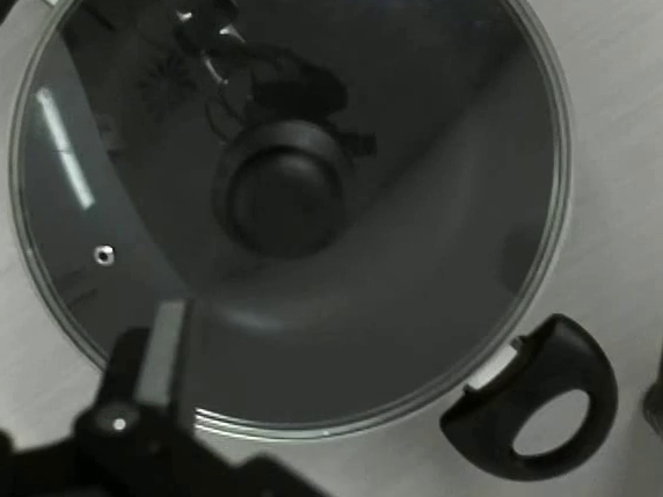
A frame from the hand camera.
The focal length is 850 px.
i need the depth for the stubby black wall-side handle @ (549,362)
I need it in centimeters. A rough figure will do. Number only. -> 40
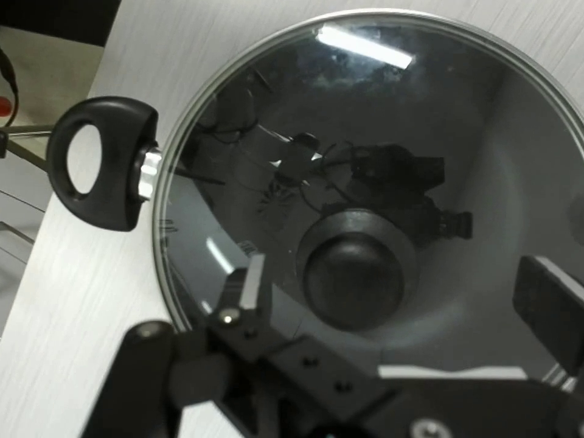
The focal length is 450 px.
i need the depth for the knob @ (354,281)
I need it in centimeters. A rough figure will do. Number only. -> 20
